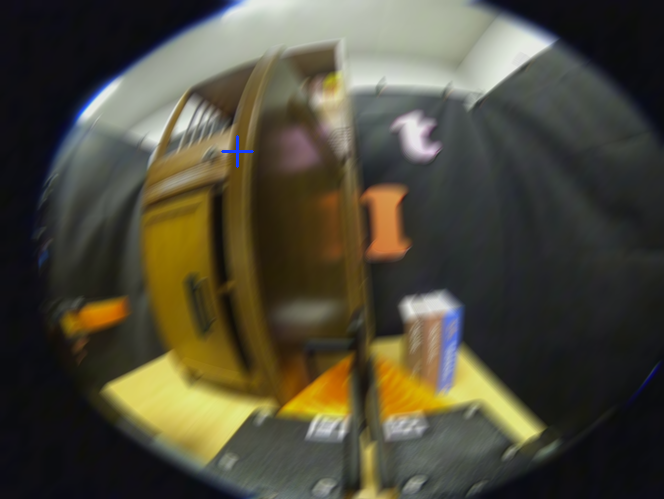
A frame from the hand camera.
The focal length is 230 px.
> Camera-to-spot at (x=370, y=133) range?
87.7 cm
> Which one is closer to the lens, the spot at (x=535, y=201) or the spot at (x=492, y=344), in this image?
the spot at (x=535, y=201)
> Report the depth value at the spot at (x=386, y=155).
86.8 cm
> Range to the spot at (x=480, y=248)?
80.9 cm
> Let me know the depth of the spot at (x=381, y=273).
86.9 cm
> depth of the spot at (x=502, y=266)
78.4 cm
